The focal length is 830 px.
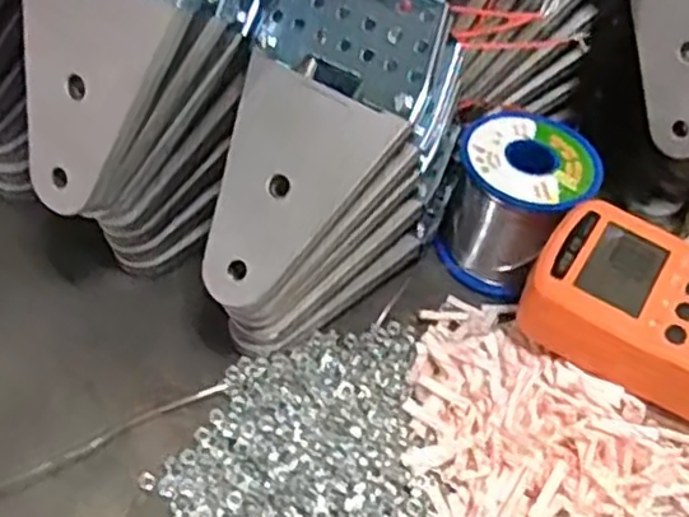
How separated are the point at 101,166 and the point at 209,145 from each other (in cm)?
6.3

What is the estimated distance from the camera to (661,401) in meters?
0.329

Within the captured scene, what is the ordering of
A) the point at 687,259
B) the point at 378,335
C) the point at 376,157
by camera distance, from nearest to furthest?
the point at 376,157
the point at 687,259
the point at 378,335

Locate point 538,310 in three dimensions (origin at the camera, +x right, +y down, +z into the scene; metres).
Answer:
(0.080, 0.021, 0.340)

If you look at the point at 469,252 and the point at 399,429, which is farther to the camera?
the point at 469,252

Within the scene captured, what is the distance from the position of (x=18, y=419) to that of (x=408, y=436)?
0.160 meters

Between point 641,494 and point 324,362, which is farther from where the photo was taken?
point 324,362

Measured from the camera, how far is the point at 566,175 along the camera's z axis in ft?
1.239

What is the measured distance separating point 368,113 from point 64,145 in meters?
0.115

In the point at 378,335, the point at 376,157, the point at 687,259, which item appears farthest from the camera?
the point at 378,335

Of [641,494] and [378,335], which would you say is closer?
[641,494]

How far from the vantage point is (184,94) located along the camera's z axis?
12.68 inches

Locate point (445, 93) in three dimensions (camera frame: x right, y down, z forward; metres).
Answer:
(0.041, -0.066, 0.335)

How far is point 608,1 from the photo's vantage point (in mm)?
412

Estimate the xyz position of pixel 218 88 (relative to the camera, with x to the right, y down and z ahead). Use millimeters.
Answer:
(-51, -69, 341)

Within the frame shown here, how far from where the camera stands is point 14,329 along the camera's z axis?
362 mm

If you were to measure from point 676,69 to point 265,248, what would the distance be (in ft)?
0.703

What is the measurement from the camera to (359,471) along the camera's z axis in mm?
332

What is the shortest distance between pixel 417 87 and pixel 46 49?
13.5 cm

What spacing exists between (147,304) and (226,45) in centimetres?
13.0

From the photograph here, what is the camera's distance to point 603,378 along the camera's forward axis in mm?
335

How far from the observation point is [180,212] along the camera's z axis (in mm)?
374

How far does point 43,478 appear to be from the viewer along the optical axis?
32.2 cm
